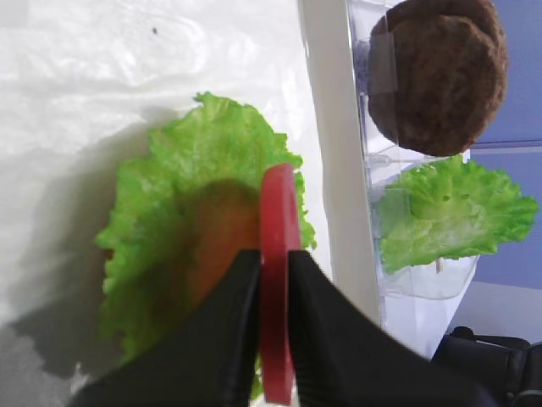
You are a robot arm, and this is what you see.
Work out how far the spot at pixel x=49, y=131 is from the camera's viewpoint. 128 millimeters.
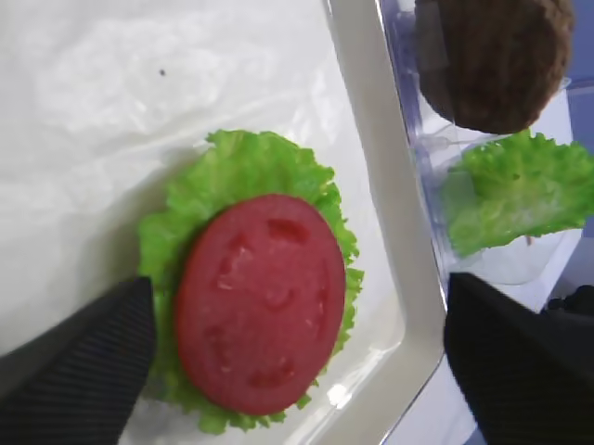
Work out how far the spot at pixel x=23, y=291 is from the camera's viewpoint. 143 millimeters.
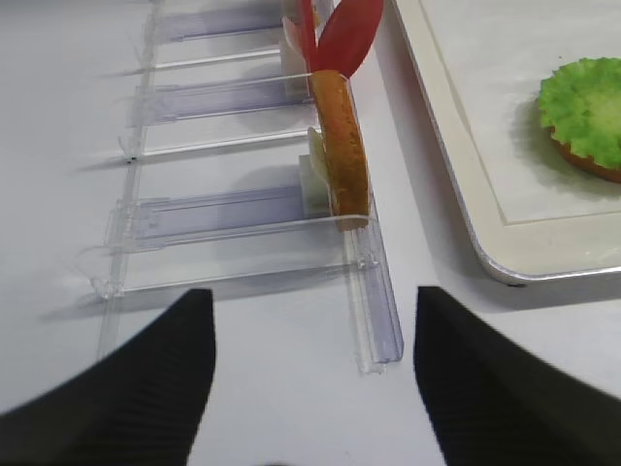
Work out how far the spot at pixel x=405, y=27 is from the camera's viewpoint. 430 millimeters.
